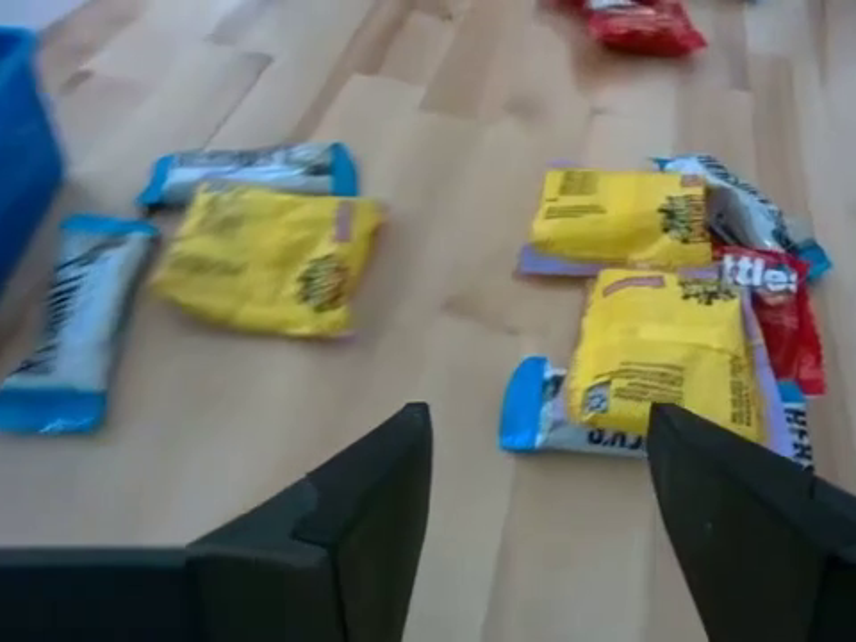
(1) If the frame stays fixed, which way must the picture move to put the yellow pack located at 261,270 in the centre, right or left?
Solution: right
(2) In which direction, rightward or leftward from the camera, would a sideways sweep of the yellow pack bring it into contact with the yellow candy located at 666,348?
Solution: rightward
